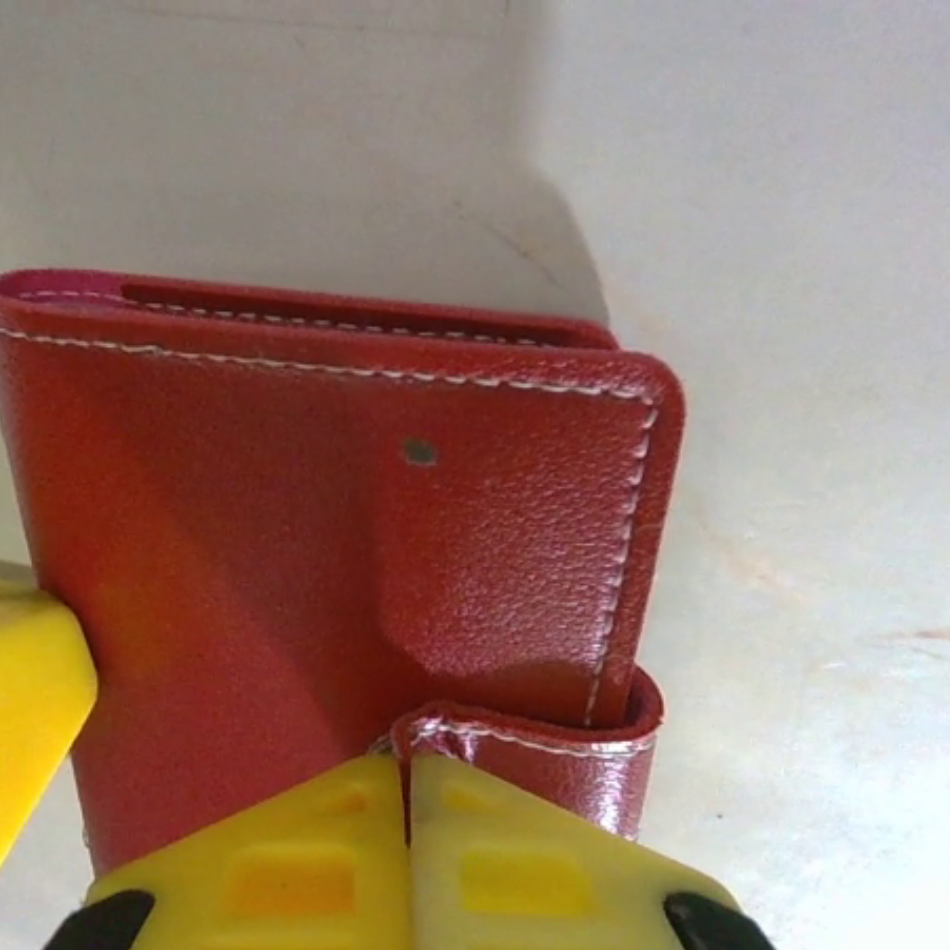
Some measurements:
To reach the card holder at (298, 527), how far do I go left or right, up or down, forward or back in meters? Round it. 0.01 metres to the left, then 0.03 metres up, then 0.01 metres forward.
